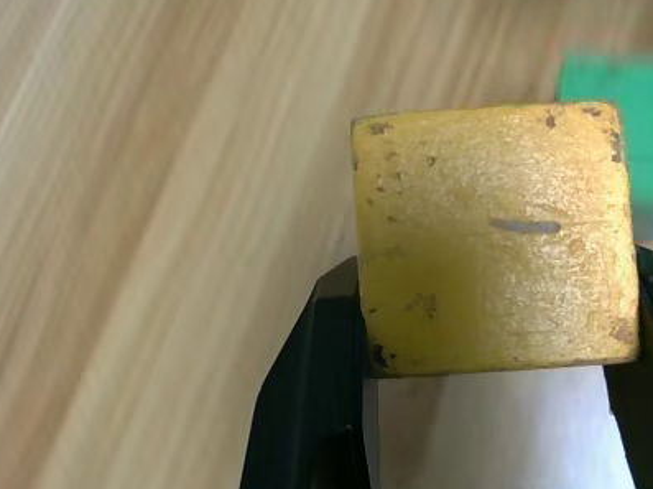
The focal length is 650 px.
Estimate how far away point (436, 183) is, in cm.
10.5
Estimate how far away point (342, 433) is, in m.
0.08
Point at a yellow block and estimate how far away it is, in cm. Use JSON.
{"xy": [492, 211], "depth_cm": 10.3}
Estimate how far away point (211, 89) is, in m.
0.29
